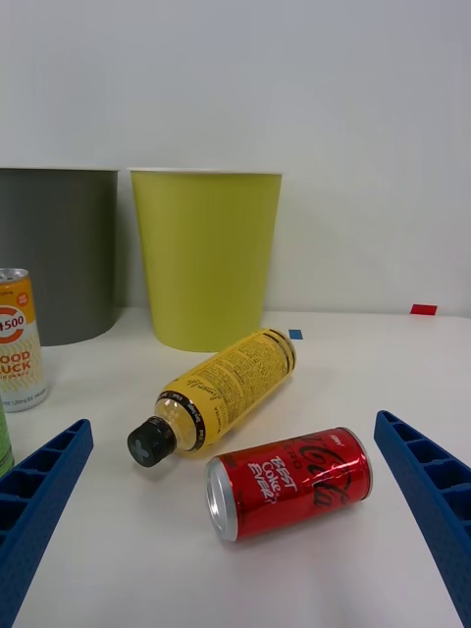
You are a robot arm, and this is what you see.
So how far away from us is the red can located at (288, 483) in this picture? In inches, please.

9.4

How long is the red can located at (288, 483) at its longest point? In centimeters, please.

11.7

